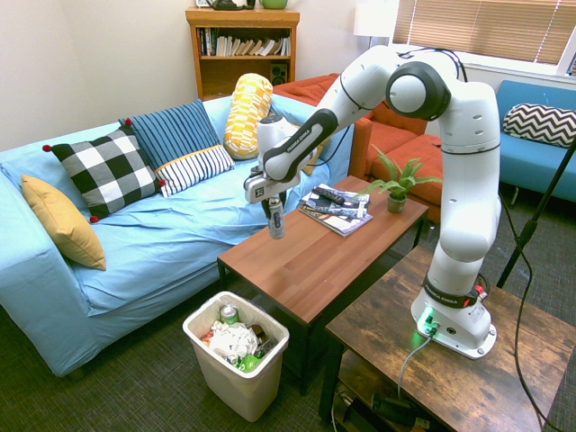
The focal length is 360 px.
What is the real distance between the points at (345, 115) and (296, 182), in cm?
39.6
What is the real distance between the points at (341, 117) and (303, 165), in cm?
19.7
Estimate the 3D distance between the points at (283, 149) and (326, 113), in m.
0.153
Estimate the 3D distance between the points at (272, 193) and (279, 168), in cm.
21.6
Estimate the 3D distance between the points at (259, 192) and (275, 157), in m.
0.205
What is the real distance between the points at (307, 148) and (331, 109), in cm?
11.4
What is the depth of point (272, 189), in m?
1.160
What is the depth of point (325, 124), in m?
0.852
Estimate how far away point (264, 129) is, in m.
1.036
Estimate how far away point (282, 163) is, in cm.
95.0
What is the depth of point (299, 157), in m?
0.923
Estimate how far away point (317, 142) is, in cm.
88.4
